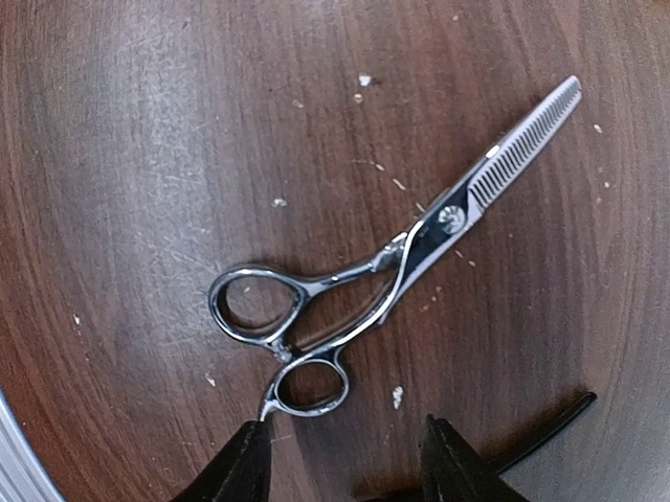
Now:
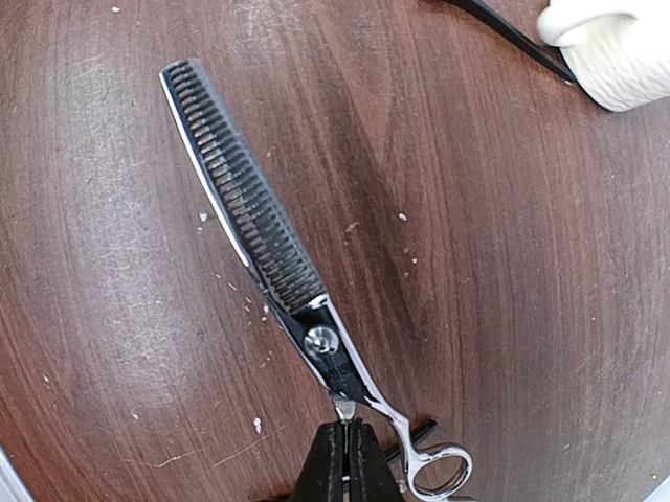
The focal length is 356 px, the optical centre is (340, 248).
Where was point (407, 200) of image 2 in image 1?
[601, 110]
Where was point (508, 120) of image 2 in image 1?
out of view
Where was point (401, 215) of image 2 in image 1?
[596, 127]
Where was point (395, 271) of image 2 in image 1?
[588, 193]
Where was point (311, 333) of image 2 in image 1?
moved
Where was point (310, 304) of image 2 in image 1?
moved
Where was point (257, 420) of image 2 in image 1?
[397, 391]
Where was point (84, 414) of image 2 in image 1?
[130, 375]
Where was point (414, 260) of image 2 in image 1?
[606, 184]
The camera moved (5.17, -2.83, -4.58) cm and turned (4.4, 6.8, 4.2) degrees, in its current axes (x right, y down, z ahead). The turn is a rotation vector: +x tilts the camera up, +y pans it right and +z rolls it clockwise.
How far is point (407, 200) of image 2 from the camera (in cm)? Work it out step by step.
Match in image 1: (601, 110)
Lens distortion: too large to triangulate
Depth by eye ≈ 16.4 cm
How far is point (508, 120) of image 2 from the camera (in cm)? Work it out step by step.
Match in image 1: out of view, so can't triangulate
Depth by eye ≈ 17.2 cm
